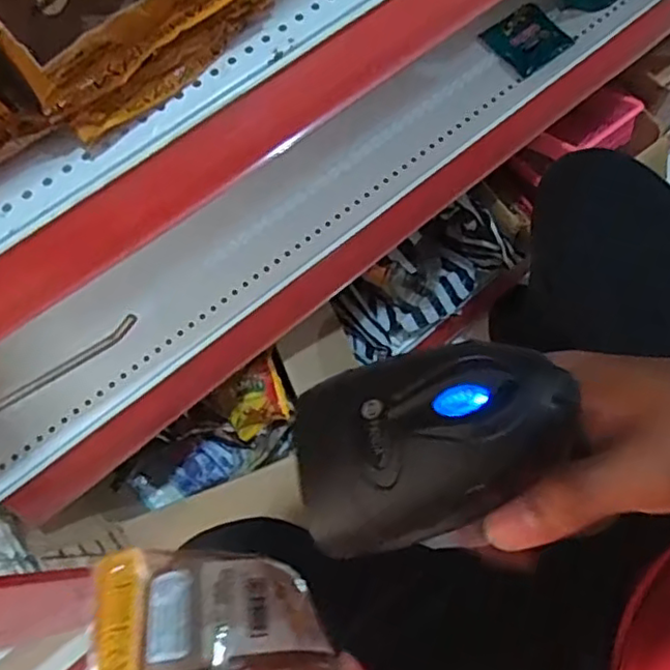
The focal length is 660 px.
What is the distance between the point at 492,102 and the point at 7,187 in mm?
479

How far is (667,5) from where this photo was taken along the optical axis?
2.332 ft

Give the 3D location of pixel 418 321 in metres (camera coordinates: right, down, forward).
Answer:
(0.133, -0.022, 0.985)

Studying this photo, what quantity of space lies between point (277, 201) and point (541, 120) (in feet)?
1.069

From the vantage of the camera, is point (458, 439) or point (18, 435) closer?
point (458, 439)

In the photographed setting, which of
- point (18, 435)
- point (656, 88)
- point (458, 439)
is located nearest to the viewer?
point (458, 439)

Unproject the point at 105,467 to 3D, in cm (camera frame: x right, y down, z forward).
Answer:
(-21.5, 12.6, 68.3)

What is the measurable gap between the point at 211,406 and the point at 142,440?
0.170 m

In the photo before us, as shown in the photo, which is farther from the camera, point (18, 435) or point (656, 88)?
point (656, 88)

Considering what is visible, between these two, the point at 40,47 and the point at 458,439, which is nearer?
the point at 458,439

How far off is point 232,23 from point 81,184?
128 mm

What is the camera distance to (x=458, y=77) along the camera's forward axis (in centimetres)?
69.8

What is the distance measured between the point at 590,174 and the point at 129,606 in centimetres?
58.9

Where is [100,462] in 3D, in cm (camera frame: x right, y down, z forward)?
(-21.7, 12.0, 67.9)

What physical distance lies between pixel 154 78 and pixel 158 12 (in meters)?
0.036

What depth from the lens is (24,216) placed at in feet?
1.280

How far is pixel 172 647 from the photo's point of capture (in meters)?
0.242

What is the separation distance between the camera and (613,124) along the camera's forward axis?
0.870m

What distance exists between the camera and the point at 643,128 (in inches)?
34.14

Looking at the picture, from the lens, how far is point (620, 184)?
643mm

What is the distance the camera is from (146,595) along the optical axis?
0.254 metres

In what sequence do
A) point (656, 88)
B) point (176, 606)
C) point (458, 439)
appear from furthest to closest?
point (656, 88) → point (176, 606) → point (458, 439)

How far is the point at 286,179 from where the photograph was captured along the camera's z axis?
0.688 meters
